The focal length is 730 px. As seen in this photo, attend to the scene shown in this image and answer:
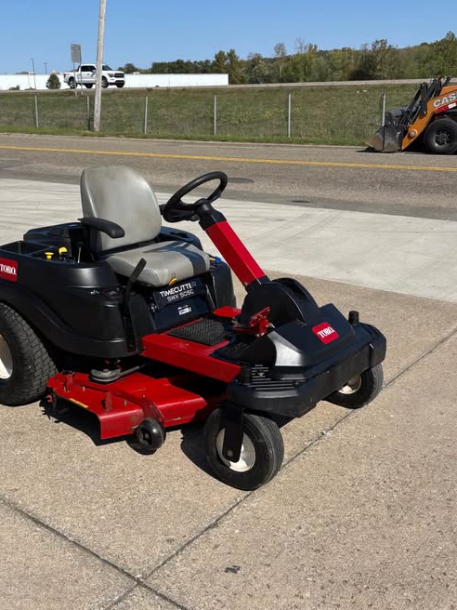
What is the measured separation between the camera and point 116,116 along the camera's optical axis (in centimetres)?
2984

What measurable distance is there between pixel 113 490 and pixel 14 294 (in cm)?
120

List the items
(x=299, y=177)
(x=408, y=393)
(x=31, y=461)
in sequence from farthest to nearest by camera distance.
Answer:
(x=299, y=177), (x=408, y=393), (x=31, y=461)

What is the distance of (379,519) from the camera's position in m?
2.92

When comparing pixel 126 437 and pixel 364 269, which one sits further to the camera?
pixel 364 269

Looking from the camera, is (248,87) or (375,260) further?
(248,87)

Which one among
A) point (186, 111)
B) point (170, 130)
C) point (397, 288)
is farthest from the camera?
point (186, 111)

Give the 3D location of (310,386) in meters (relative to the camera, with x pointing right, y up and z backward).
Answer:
(0.33, -0.32, -2.96)

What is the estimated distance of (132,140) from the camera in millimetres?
20331

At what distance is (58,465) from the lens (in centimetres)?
327

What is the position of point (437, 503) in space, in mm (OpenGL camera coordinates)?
(844, -798, -3021)

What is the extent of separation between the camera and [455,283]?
6.14m

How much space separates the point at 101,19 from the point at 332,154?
10411 mm

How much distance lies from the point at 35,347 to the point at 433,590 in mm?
2134

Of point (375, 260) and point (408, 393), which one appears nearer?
point (408, 393)

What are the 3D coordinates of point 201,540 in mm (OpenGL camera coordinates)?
(-104, -879, -2768)

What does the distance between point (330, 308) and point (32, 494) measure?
1.55 m

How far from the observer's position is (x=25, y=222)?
8738 millimetres

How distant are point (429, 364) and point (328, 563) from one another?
82.2 inches

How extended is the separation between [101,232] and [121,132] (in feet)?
66.4

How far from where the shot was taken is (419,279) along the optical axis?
6278mm

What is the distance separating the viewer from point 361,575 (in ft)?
8.51

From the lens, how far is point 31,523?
9.34ft
